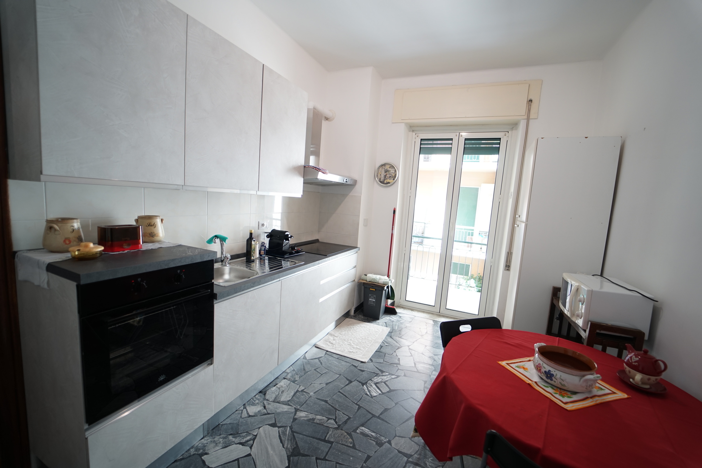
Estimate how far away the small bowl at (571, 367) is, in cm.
125.2
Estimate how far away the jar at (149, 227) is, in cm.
173.9
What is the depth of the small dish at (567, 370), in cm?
125.2
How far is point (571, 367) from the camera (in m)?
1.198
